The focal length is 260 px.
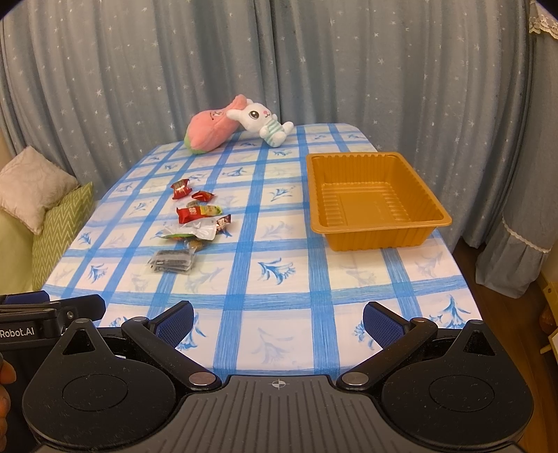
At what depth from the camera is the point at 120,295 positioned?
37.2 cm

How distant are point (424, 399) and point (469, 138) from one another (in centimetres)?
127.6

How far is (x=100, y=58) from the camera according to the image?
27.76 inches

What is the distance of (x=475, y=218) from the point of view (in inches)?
46.84

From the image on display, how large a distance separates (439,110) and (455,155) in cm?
22.4

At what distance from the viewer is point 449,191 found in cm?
108.8

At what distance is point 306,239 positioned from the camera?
0.43m

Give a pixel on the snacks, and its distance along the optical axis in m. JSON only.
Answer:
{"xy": [192, 223], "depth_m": 0.456}

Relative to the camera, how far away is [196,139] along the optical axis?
2.307 feet

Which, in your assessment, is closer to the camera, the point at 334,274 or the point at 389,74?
the point at 334,274

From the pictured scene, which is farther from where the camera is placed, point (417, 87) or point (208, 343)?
point (417, 87)

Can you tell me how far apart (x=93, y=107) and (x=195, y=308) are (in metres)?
1.09

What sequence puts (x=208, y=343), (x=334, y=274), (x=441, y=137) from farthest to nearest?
(x=441, y=137)
(x=334, y=274)
(x=208, y=343)

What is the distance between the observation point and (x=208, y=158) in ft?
2.48

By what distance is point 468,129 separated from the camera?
2.810 ft

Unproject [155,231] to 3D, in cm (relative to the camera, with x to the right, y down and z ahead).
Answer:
(-25.0, -2.0, 49.7)

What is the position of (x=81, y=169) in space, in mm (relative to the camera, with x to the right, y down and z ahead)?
(-1028, -377, 1052)

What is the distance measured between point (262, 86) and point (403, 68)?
55.0 centimetres
